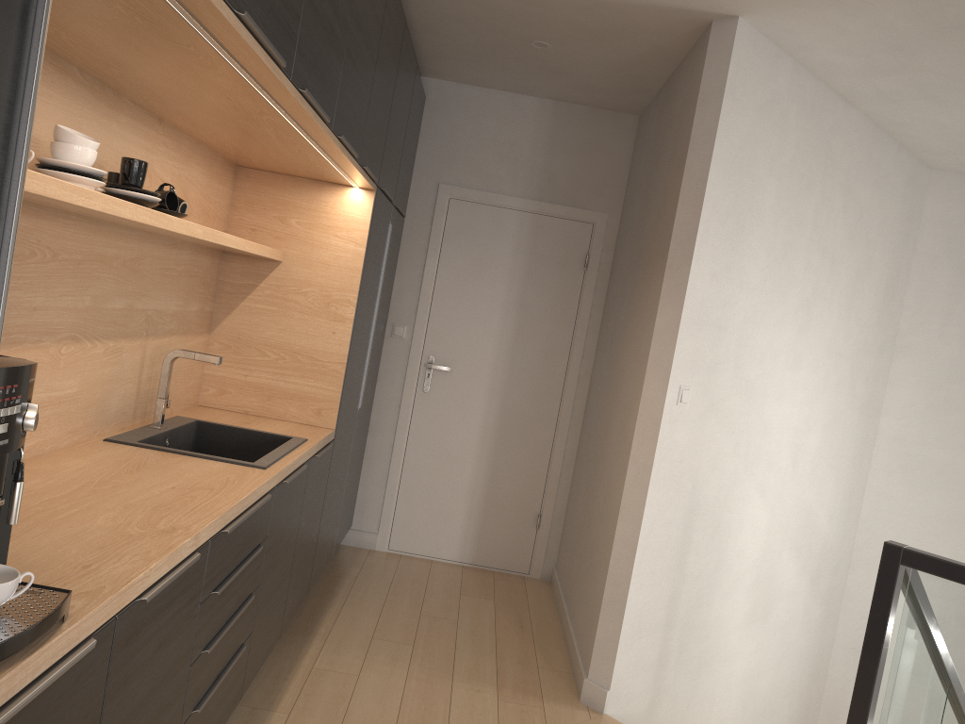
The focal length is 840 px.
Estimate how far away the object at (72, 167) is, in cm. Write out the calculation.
Edge pixels: (37, 161), (106, 175)
Actual size ~ 15.7 cm
Size in the image = sqrt((106 - 37)**2 + (175 - 161)**2) = 70 px
Distance from the camera = focal length * actual size / size in the image = 840 * 15.7 / 70 = 188.4 cm
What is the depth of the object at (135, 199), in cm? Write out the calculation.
Edge pixels: (103, 191), (160, 203)
Actual size ~ 15.5 cm
Size in the image = sqrt((160 - 103)**2 + (203 - 191)**2) = 58 px
Distance from the camera = focal length * actual size / size in the image = 840 * 15.5 / 58 = 224.5 cm
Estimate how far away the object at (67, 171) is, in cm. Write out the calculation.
Edge pixels: (35, 164), (104, 178)
Actual size ~ 15.7 cm
Size in the image = sqrt((104 - 35)**2 + (178 - 164)**2) = 70 px
Distance from the camera = focal length * actual size / size in the image = 840 * 15.7 / 70 = 188.4 cm
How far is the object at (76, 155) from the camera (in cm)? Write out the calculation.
Edge pixels: (50, 148), (96, 158)
Actual size ~ 10.4 cm
Size in the image = sqrt((96 - 50)**2 + (158 - 148)**2) = 47 px
Distance from the camera = focal length * actual size / size in the image = 840 * 10.4 / 47 = 185.9 cm
